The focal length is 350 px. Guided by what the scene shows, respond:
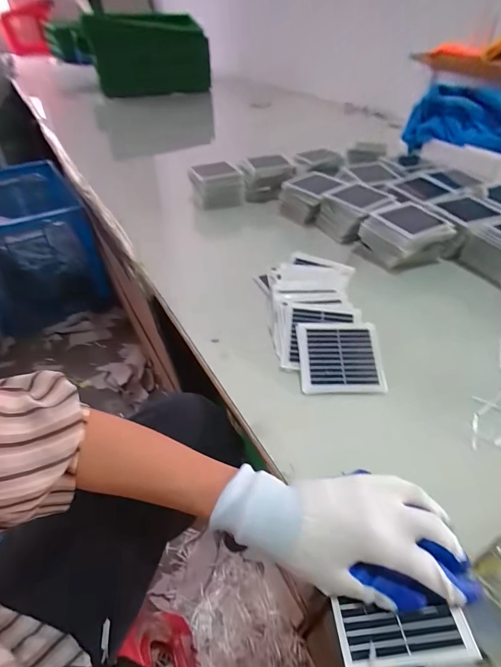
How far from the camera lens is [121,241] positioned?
2.293 feet

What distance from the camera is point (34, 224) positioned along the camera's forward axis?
1533 millimetres

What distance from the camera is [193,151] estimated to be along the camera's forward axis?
88.37 inches

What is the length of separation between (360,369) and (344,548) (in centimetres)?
22.7

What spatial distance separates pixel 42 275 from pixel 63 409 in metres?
1.621

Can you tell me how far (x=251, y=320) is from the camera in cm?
102.5

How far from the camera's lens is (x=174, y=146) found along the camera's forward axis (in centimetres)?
224.5

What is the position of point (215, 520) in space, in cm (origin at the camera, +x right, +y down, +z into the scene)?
(-2.6, 14.1, 24.5)

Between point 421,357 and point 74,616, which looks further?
point 421,357

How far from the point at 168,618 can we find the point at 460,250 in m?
0.999

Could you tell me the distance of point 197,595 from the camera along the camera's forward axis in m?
0.834

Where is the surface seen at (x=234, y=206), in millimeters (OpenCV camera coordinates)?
(-37, -274, 847)

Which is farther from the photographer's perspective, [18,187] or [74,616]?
[18,187]

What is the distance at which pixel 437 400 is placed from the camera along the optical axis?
61.5cm

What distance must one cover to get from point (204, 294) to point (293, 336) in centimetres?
64.7

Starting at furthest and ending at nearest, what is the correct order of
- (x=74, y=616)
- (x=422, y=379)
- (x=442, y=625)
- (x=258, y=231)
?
(x=258, y=231)
(x=422, y=379)
(x=74, y=616)
(x=442, y=625)

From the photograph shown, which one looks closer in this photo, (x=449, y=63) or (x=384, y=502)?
(x=384, y=502)

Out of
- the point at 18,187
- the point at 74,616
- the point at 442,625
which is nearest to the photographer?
the point at 442,625

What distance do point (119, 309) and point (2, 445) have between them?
157.4 cm

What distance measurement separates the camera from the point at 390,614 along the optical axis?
0.225m

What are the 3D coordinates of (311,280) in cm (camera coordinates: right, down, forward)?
(8.7, -7.0, 52.7)

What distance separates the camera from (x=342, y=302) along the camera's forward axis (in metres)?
0.480

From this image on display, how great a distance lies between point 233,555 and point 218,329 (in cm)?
66.1
